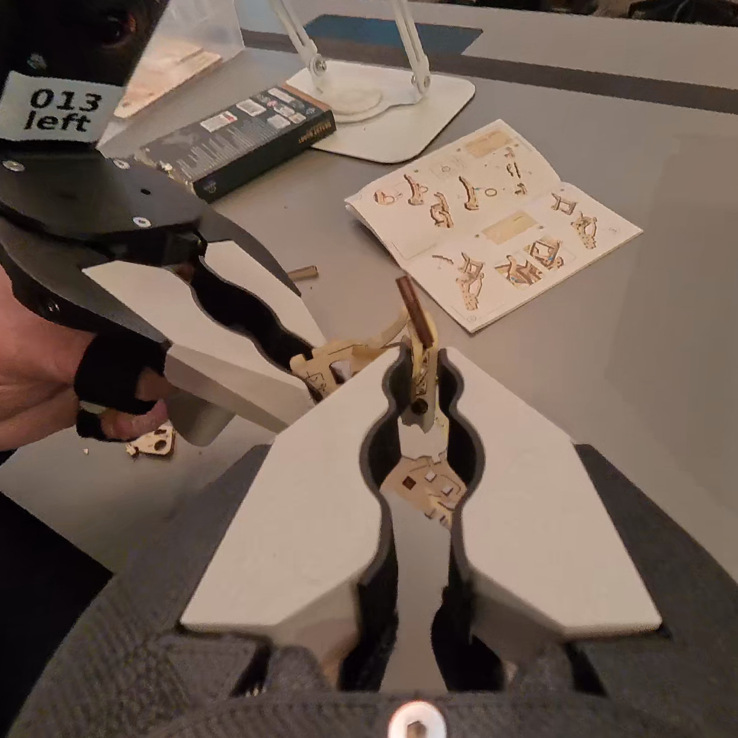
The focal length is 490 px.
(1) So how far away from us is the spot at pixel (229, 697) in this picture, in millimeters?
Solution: 56 mm.
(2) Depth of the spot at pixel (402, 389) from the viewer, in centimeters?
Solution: 12.2 cm.
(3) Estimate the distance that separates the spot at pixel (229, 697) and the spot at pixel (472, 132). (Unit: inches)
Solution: 18.4 in.
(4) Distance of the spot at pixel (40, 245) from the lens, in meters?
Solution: 0.174 m.
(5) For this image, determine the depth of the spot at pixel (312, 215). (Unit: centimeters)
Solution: 44.5 cm.
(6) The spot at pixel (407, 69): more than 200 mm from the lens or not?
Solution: Yes.
